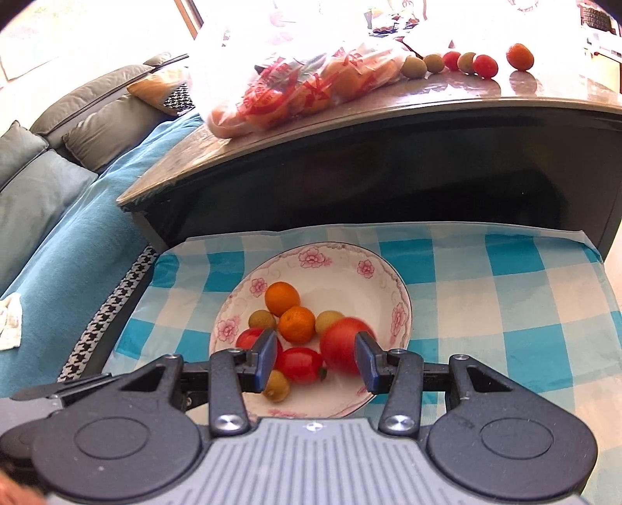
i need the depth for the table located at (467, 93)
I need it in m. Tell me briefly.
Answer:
Looks like 0.182m.
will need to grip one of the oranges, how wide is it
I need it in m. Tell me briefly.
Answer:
About 0.033m across.
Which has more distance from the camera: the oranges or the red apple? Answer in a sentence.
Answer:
The more distant is the oranges.
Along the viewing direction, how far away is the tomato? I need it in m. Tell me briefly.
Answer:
Estimated at 0.217m.
